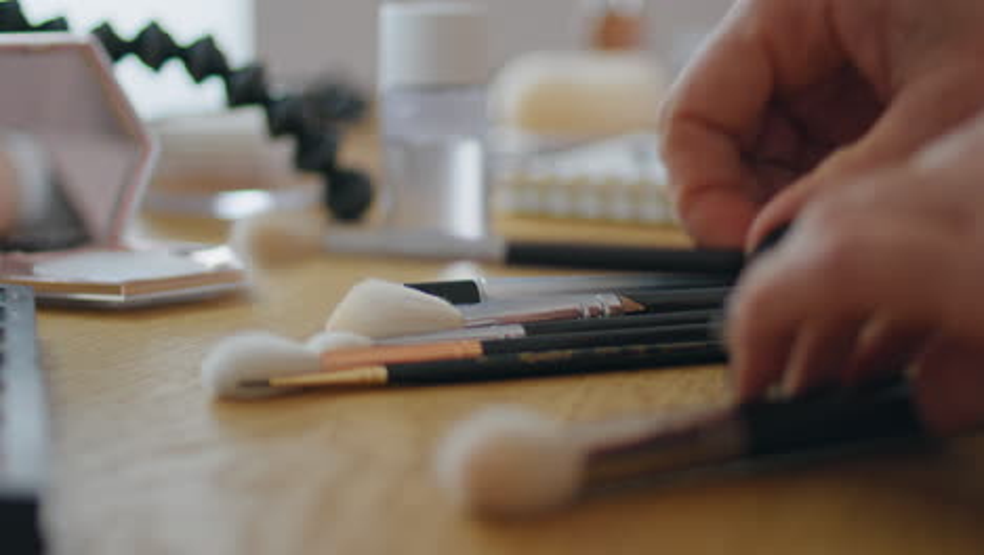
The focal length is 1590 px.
1. which is nearer, the white bristle @ [509, 463] or the gold ferrule @ [400, 354]
It looks like the white bristle is nearer.
2. What's the camera depth reading for the makeup brush @ [448, 247]? Report lengths in centimetres. Round it.
Depth: 50 centimetres.
3. Distance of the spot at [900, 392] from the lens? Report lengths in centimetres. Round it.
37 centimetres or so.
4. For the log: distance between the makeup brush @ [448, 247] and the gold ferrule @ [400, 354]? Report lengths in centimetres. Round it.
approx 9 centimetres
5. distance camera the spot at [51, 85]
Report lengths in centimetres. Round it.
Close to 55 centimetres.
6. Of the two, the spot at [110, 171] and the spot at [194, 446], which one is farther back?
It's the spot at [110, 171].
